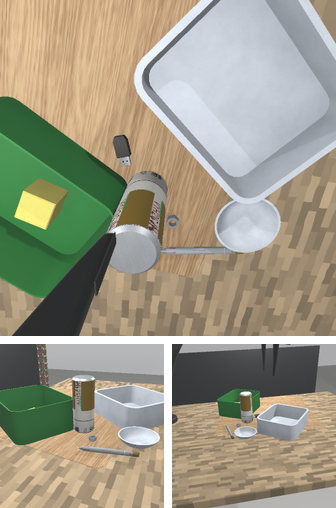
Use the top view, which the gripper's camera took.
Please report the distance between the lens and the cube at pixel <40, 203>.
roughly 323 mm
Please report the distance between the lens and the pen at pixel <198, 250>.
roughly 380 mm
Please report the distance between the lens and the nut at pixel <174, 224>.
roughly 371 mm
Please report the distance between the lens and the spot at <318, 225>.
roughly 368 mm
Please report the distance between the lens and the can at pixel <140, 224>.
roughly 229 mm
